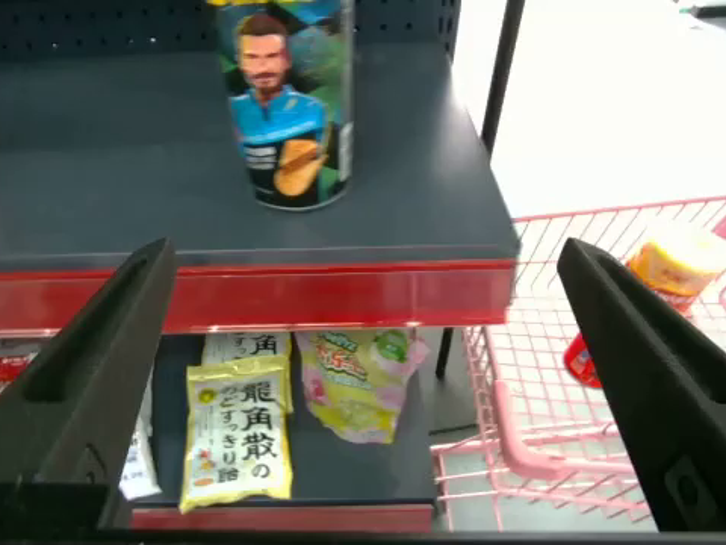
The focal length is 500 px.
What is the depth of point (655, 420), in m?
0.084
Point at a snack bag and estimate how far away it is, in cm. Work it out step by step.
Pixel: (235, 459)
Edges: (229, 363), (236, 500)
Apparent size = √((236 − 229)² + (500 − 363)²) = 137 px
Real size ≈ 16.0 cm
Depth = focal length × real size ÷ apparent size = 500 × 16.0 ÷ 137 = 58.4 cm
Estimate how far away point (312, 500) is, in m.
0.523
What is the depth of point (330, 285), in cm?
25.5
